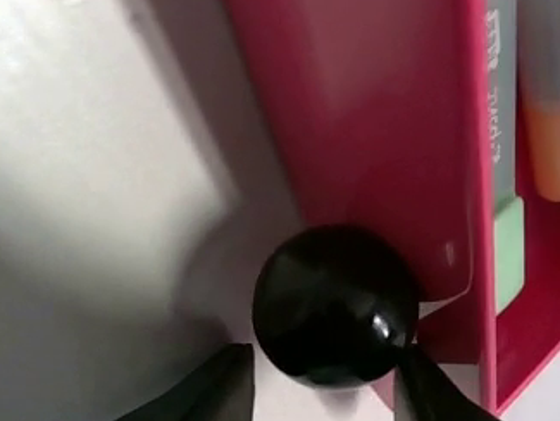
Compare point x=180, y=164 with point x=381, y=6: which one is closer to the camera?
Point x=381, y=6
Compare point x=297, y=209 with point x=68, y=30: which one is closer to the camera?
Point x=68, y=30
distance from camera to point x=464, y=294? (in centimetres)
11.7 centimetres
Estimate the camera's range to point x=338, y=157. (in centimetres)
11.6 centimetres
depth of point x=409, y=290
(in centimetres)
12.2 centimetres
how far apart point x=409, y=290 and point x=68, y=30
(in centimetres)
7.0 centimetres
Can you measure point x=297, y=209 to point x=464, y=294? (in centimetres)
4.3 centimetres
